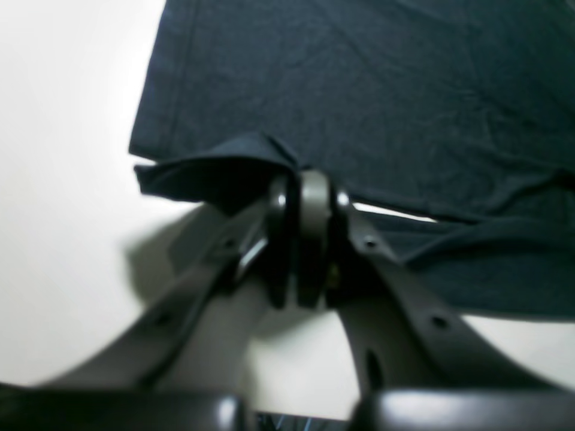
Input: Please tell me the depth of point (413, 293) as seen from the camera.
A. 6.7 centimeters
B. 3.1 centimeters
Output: A
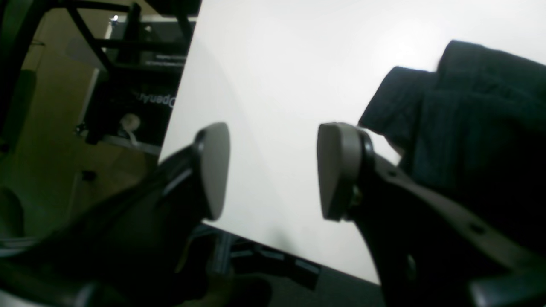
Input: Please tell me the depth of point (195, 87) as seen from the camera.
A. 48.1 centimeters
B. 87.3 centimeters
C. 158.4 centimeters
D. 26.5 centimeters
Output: D
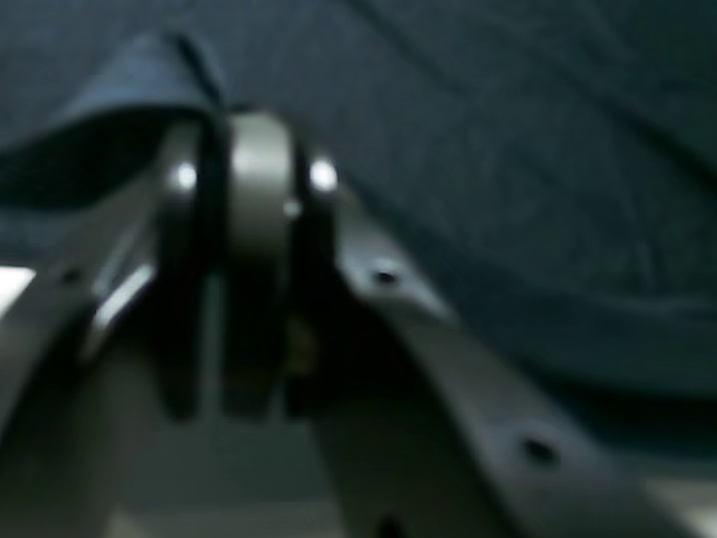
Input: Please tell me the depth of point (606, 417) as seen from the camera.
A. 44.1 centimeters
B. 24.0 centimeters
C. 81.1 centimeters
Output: B
